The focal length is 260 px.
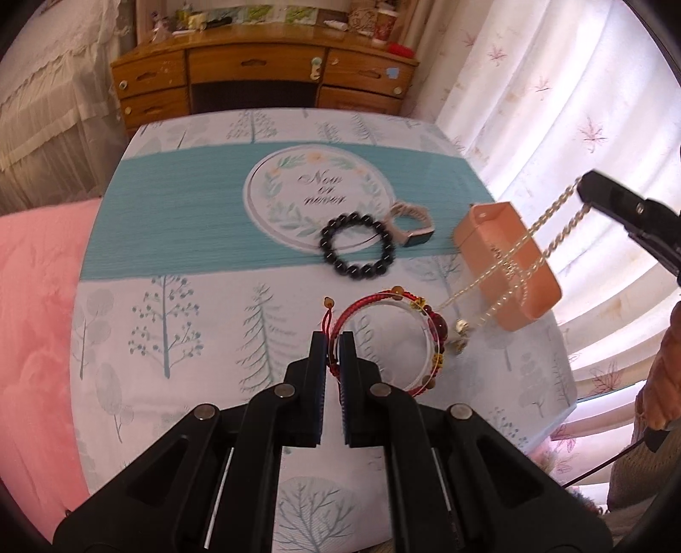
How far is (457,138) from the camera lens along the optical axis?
678mm

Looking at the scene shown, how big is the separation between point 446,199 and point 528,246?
0.154m

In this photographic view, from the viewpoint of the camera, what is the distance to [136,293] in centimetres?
21.3

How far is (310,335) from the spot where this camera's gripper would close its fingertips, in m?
0.105

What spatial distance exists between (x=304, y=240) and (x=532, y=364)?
13.16 inches

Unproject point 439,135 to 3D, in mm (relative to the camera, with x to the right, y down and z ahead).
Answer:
(236, -295, 496)

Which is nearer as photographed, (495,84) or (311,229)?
(311,229)

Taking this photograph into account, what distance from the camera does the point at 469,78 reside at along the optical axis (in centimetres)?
53.6

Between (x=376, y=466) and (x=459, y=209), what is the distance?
0.361 m

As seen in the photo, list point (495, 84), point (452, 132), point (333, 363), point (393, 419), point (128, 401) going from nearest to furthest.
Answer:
point (393, 419) → point (333, 363) → point (128, 401) → point (495, 84) → point (452, 132)

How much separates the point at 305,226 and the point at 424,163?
0.261 metres

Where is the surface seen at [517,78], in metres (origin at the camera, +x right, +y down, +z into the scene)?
(0.440, -0.452, 0.381)

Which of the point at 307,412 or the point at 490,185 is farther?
the point at 490,185

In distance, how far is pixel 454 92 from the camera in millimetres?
602

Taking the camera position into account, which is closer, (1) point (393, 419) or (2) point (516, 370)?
(1) point (393, 419)

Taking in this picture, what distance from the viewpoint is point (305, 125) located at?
406 mm

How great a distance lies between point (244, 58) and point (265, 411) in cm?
102.3

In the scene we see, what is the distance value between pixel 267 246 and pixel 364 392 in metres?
0.217

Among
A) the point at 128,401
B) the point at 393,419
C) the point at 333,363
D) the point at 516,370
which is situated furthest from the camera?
the point at 516,370

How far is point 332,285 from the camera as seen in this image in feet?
0.854

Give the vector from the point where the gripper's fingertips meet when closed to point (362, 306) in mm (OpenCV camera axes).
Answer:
(16, -15, 6)

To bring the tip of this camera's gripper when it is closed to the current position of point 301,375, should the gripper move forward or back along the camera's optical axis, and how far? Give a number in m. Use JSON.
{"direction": "back", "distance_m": 0.044}

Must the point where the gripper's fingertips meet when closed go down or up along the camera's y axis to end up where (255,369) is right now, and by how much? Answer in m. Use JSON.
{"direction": "down", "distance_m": 0.053}

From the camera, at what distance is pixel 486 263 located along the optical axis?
28.0 centimetres

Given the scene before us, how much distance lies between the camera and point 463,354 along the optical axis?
24.7 centimetres

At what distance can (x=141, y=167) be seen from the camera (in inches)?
11.73

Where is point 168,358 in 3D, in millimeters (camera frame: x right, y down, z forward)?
(-149, 82, 191)
